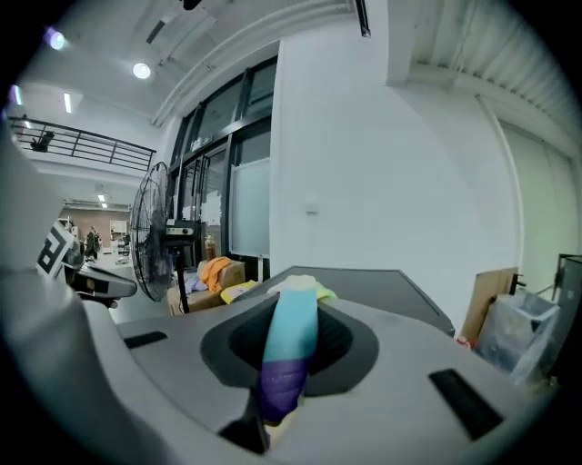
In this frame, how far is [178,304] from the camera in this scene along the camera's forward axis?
0.88 meters

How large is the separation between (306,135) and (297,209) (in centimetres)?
65.3

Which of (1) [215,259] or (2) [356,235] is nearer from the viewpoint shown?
(2) [356,235]

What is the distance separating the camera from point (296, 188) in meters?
1.10

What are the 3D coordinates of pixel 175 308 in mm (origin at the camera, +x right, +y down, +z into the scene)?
(-1059, 733, 919)

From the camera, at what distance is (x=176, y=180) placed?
2.98 meters

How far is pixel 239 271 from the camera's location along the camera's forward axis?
56.24 inches

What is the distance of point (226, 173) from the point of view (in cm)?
181.9

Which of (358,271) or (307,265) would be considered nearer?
(358,271)

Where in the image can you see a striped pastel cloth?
(291, 350)

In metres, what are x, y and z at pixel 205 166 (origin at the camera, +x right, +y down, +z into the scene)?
(-1.630, -1.149, 2.216)

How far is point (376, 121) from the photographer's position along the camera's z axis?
2.705ft

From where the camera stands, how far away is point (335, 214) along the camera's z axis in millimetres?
971

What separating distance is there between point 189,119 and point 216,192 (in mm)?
3689

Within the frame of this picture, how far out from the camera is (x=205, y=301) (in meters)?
1.01

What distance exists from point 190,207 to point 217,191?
82.6 cm

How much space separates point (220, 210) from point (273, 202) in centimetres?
121.6
